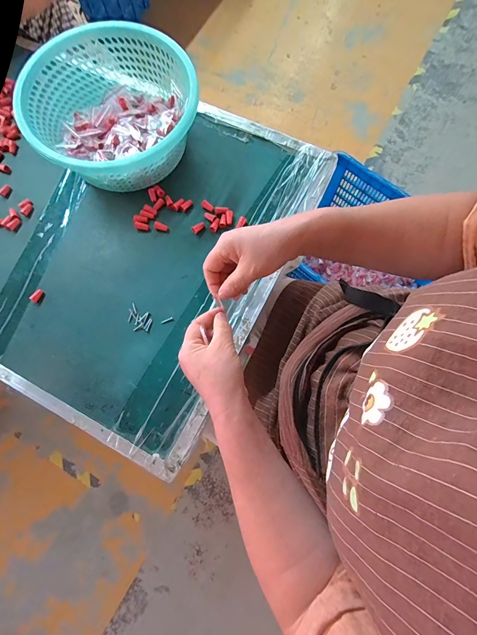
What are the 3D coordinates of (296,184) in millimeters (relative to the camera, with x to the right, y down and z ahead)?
(99, -229, 519)

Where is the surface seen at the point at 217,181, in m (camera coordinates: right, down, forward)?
(-0.040, -0.242, 0.533)

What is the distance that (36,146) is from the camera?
1.418 feet

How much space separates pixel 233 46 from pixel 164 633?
8.488 ft

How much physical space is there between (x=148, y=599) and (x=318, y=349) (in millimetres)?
1247

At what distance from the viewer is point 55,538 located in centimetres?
102.5

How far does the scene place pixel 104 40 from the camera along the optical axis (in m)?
0.500

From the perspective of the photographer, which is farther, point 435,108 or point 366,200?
point 435,108

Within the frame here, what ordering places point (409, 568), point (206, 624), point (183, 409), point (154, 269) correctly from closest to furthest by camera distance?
point (409, 568), point (183, 409), point (154, 269), point (206, 624)

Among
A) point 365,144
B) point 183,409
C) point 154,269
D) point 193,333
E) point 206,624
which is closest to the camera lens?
point 193,333

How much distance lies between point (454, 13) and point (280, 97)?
1.106 metres

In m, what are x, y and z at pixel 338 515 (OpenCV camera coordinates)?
(0.071, 0.140, 0.203)

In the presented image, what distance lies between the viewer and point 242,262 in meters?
0.330

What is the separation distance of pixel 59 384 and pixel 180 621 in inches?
44.14

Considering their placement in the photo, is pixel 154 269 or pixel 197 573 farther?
pixel 197 573

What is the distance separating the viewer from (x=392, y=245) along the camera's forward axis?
1.078 feet

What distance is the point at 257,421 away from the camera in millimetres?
319

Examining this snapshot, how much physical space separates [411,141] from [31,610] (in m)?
2.543

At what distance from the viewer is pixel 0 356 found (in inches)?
18.55

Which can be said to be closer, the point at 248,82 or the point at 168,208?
the point at 168,208

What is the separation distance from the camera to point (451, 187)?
4.906ft

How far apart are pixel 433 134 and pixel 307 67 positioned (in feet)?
2.354

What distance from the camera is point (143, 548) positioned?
1032mm
